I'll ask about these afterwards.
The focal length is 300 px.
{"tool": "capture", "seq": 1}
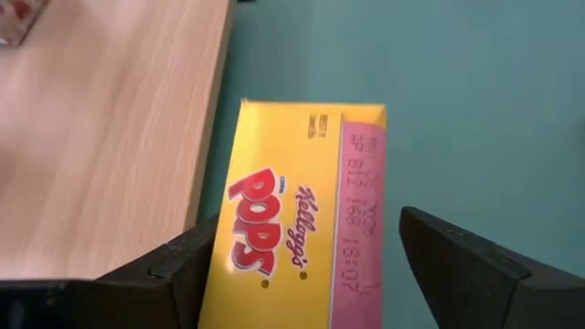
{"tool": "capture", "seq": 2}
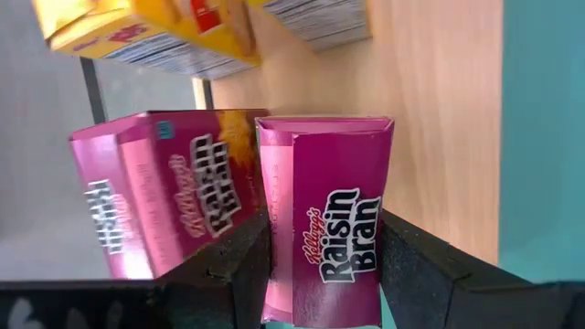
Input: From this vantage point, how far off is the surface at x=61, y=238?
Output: Around 160.3 cm.
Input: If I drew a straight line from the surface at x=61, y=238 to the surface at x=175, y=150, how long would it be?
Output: That's roughly 196.5 cm.
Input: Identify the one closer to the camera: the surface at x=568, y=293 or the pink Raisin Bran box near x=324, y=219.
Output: The surface at x=568, y=293 sits closer.
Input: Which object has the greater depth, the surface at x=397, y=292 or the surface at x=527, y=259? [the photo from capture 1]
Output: That's the surface at x=397, y=292.
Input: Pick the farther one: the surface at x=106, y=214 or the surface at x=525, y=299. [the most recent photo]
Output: The farther one is the surface at x=106, y=214.
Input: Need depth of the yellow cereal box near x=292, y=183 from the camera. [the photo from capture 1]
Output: The depth is 7.3 cm.
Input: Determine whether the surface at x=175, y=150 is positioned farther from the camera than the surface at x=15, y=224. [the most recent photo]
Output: no
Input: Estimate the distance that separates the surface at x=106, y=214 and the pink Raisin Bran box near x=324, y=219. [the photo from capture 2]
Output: Around 9.0 cm, point to point.
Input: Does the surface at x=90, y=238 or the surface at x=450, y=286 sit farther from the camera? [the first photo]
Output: The surface at x=90, y=238, it's more distant.
